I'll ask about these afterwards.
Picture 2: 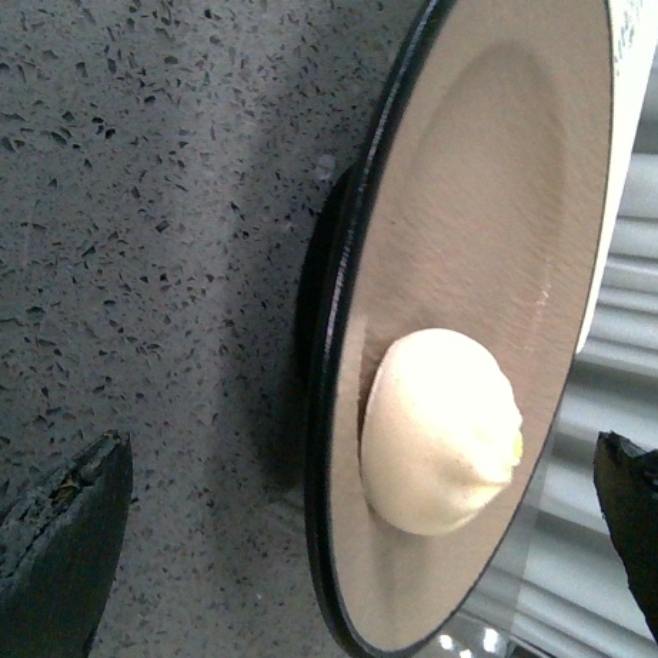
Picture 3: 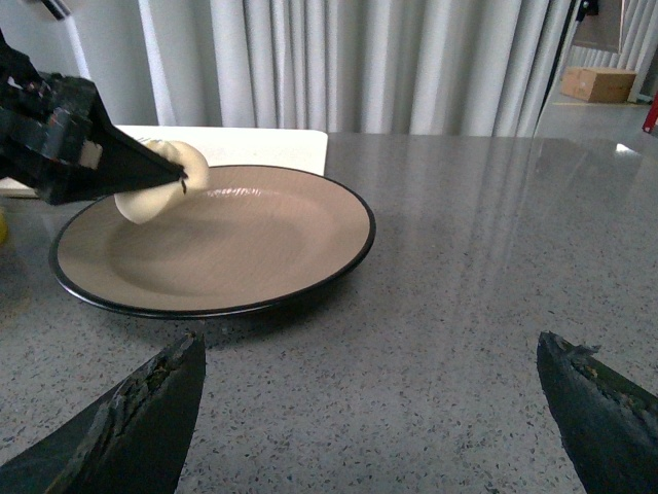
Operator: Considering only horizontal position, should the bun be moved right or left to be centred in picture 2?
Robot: left
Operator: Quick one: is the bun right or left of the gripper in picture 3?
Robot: left
